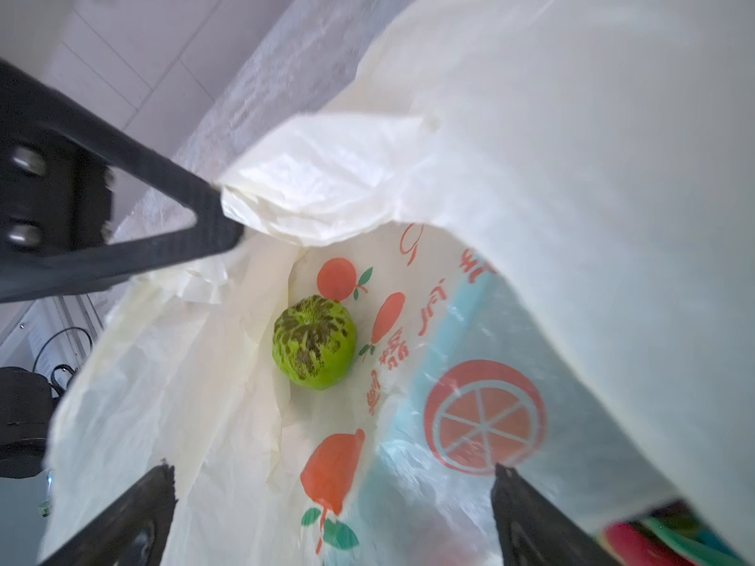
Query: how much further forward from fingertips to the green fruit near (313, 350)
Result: about 123 mm
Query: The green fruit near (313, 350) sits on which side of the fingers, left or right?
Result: left
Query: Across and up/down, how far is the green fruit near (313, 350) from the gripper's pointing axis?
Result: left: 17 mm; down: 47 mm
